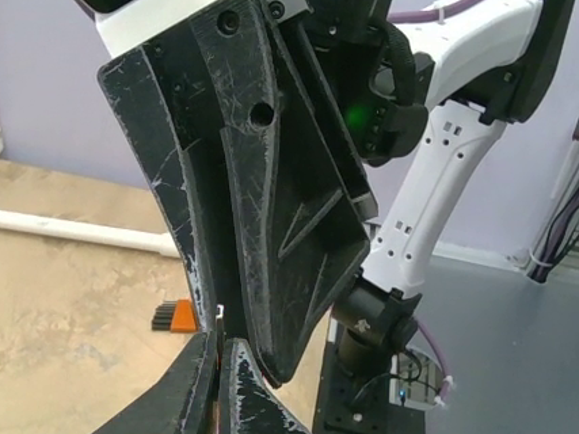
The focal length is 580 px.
Measured in 3D, the distance from the spot at [269, 23] to the spot at [271, 90] is 1.0 inches.
Measured in 3D, the distance from the spot at [237, 125] to the spot at [262, 274] is 2.0 inches.
Measured in 3D, the distance from the spot at [153, 294] to the spot at [570, 300] is 23.7 inches.
